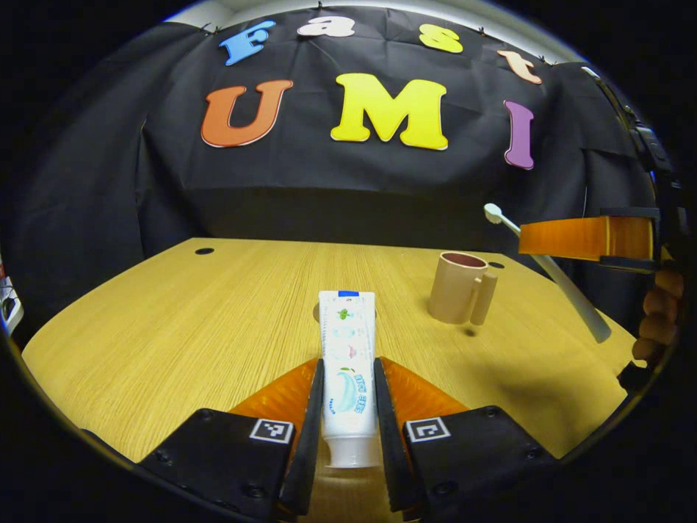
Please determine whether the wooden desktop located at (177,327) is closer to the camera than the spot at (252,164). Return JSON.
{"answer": true}

